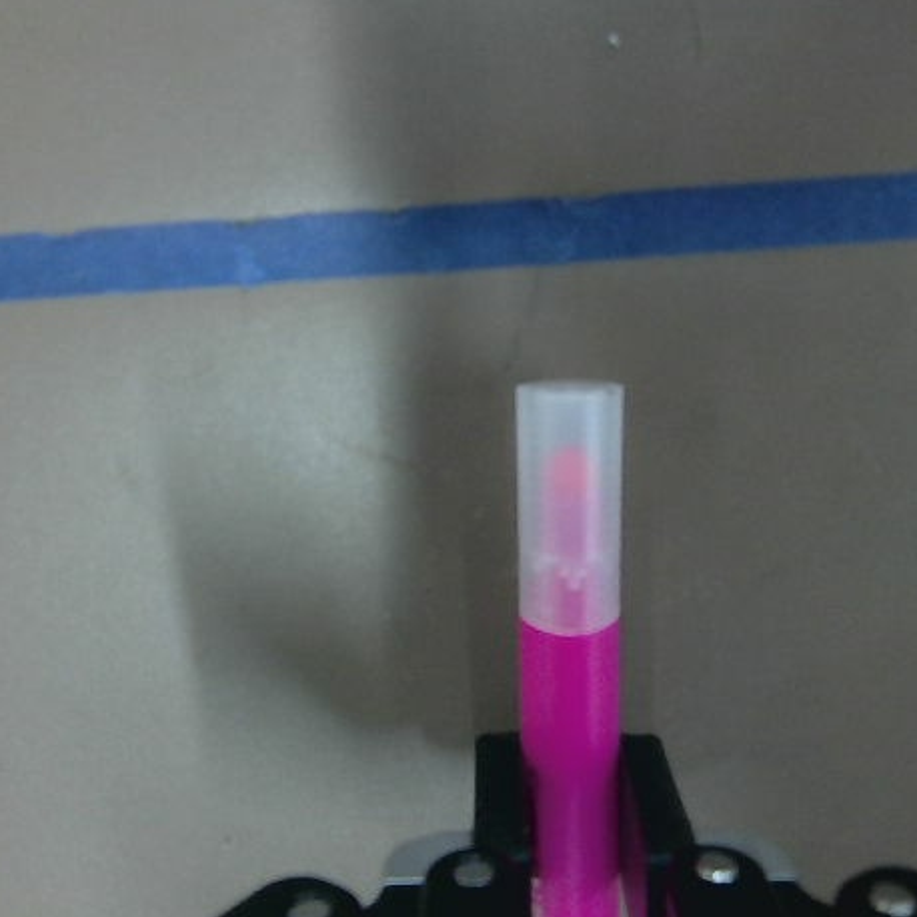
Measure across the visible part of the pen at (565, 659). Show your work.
Real size ≈ 1.5 cm
Edge pixels: (521, 659), (617, 659)
Size in pixels = 617 − 521 = 96 px
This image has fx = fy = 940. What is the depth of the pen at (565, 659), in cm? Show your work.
Distance = focal length × real size / size in pixels = 940 × 1.5 / 96 = 14.7 cm
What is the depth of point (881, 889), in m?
0.109
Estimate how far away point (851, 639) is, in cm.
16.4
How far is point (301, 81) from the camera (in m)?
0.136
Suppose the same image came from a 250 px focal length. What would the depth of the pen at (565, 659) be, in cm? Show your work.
Distance = focal length × real size / size in pixels = 250 × 1.5 / 96 = 3.9 cm
